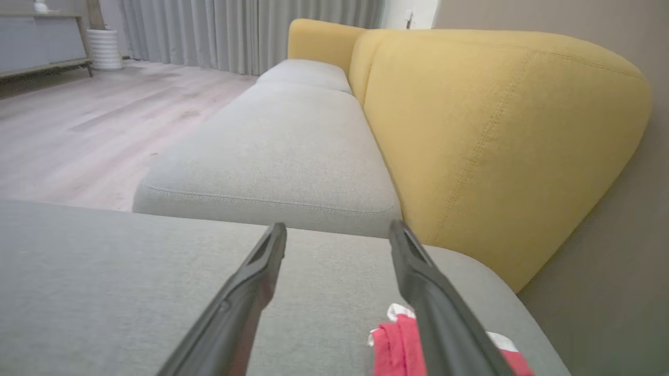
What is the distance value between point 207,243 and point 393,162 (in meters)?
0.56

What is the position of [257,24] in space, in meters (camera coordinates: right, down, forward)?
(-0.924, -2.200, 3.018)

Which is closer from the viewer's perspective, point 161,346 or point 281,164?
point 161,346

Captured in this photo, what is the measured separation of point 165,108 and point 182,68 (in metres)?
1.76

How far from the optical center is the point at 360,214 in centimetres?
51.9

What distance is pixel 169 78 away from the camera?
260.5cm

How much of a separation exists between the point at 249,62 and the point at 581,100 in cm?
364.6

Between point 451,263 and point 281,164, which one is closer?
point 451,263

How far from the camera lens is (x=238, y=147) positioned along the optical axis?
596 mm

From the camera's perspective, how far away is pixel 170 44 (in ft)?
10.19

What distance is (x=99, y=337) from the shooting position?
0.21m

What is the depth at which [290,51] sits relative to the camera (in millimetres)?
2431

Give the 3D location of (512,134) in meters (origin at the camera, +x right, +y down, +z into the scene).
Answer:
(0.274, -0.114, 0.388)

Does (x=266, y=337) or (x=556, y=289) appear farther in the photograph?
(x=556, y=289)

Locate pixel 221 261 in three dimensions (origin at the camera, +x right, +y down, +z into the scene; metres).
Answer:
(-0.134, 0.063, 0.302)

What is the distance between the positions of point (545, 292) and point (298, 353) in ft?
2.01

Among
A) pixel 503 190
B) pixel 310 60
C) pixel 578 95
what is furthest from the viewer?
pixel 310 60

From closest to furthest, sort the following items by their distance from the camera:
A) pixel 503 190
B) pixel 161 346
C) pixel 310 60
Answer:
1. pixel 161 346
2. pixel 503 190
3. pixel 310 60

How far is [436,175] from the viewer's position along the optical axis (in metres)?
0.51

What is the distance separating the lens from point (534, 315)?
58.2 centimetres

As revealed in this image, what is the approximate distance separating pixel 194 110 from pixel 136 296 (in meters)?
1.99

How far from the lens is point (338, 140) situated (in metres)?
0.73

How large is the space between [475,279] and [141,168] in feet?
4.42
